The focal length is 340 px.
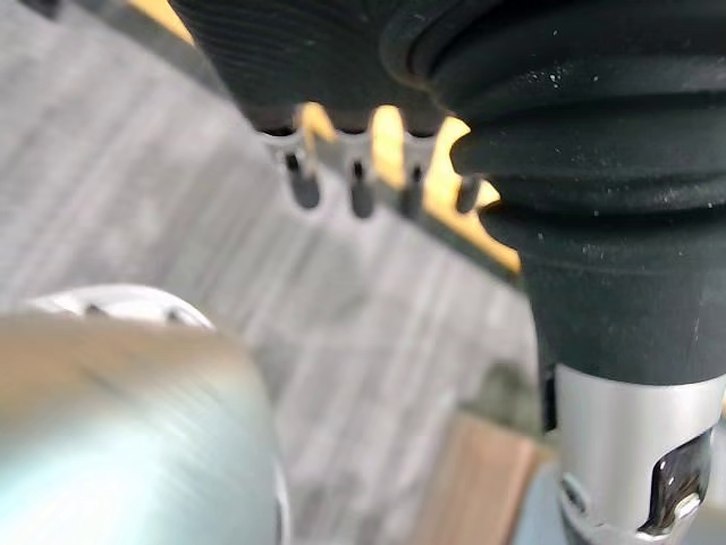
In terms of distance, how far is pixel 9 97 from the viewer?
1.442 feet

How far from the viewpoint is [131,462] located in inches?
4.16

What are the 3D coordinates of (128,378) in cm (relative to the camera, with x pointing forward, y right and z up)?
(11.9, -8.5, -3.3)

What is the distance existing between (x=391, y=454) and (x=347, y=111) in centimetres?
60.2

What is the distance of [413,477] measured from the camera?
61.3 centimetres

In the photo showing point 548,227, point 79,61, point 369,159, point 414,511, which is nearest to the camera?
point 548,227

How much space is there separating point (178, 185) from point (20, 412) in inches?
19.41

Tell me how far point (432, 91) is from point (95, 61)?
639 mm

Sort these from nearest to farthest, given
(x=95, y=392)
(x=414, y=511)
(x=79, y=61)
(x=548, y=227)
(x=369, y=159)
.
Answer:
(x=548, y=227)
(x=95, y=392)
(x=369, y=159)
(x=79, y=61)
(x=414, y=511)

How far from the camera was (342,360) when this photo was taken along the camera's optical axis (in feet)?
1.913

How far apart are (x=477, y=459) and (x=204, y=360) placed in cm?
52.3

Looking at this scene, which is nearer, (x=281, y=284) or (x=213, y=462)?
(x=213, y=462)

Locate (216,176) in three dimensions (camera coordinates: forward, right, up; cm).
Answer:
(53.2, -24.6, 16.4)

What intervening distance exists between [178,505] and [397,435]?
21.46 inches

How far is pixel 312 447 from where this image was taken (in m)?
0.549

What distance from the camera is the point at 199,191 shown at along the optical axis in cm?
52.1

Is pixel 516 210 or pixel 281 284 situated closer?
pixel 516 210

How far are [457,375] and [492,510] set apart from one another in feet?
0.773

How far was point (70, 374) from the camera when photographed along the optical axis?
0.360 ft

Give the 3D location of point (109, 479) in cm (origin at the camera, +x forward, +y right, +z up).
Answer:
(10.1, -7.8, -5.8)

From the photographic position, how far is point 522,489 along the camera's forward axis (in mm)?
468

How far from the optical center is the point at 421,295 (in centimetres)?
65.8

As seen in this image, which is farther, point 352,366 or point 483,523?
point 352,366
